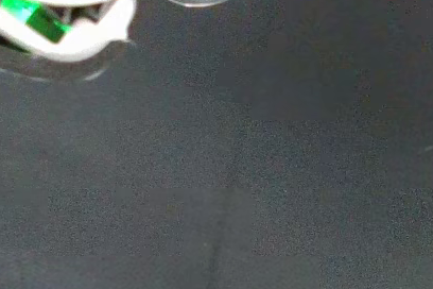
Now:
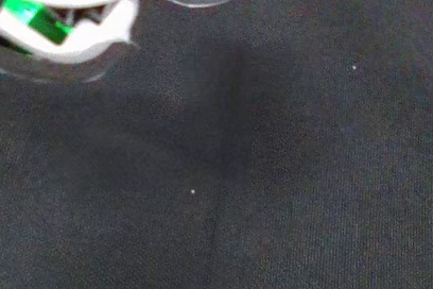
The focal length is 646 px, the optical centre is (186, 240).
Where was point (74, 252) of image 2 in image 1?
[150, 263]
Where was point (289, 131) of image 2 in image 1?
[254, 215]
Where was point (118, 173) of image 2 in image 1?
[172, 226]
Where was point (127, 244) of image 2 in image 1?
[174, 262]
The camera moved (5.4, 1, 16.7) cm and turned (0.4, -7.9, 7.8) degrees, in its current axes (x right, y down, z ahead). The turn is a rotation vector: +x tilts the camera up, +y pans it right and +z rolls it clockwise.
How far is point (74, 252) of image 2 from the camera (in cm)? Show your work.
In image 1: (150, 263)
Lens distortion: small
Without the rotation = (150, 263) rotated by (-0.4, 7.9, -7.8) degrees = (243, 266)
Shift in x = 243 − 74 = 169 px
Pixels from centre = 243 − 186 = 57 px
Depth = (focal length × move right − pixels from centre × move ahead) / shift = (646 × 5.4 − 57 × 16.7) / 169 = (3488.4 − 951.9) / 169 = 2536.5 / 169 = 15.0 cm
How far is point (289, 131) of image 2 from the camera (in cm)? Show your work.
In image 1: (254, 215)
Lens distortion: small
Without the rotation = (254, 215) rotated by (-0.4, 7.9, -7.8) degrees = (342, 204)
Shift in y = 204 − 131 = 73 px
Pixels from centre = 204 − 240 = -36 px
Depth = (focal length × move down − pixels from centre × move ahead) / shift = (646 × 1 − (-36) × 16.7) / 73 = (646 − (-601.2)) / 73 = 1247.2 / 73 = 17.1 cm
